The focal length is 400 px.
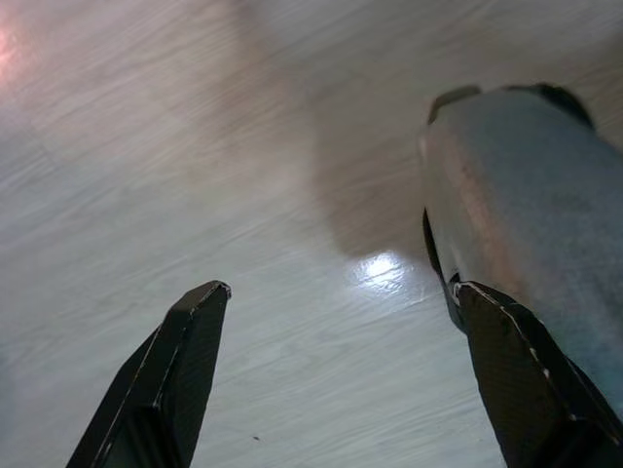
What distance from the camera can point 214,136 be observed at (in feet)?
1.558

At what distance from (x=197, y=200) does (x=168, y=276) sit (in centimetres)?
10.7

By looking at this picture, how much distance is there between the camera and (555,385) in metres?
0.068

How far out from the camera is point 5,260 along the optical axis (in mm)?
513

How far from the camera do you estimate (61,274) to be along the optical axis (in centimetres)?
51.3

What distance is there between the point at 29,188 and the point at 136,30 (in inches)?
9.33

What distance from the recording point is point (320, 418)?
1.792ft

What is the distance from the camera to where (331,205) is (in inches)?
19.03

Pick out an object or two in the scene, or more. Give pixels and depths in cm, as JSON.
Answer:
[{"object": "pale wood floor", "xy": [195, 146], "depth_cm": 47.7}]

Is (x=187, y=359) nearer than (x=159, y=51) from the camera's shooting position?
Yes

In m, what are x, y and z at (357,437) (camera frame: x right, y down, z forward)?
(0.060, 0.286, 0.550)

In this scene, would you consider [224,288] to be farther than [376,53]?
No

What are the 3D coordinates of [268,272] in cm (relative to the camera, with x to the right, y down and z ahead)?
(-5.9, 5.1, 50.2)

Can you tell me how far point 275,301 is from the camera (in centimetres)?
51.1

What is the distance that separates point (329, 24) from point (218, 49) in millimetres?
130

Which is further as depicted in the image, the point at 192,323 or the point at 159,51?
the point at 159,51

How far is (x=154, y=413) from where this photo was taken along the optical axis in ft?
0.216

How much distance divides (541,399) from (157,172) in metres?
0.486
